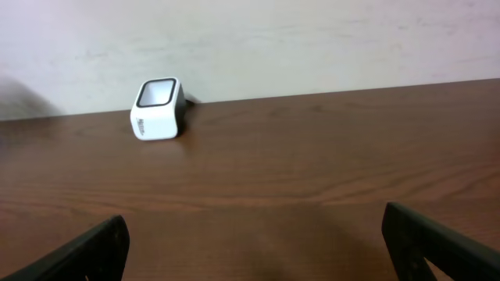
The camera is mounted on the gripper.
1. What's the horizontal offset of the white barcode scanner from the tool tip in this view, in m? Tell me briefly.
Best guess: 0.167 metres left.
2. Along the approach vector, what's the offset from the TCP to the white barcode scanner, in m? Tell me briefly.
0.376 metres ahead.
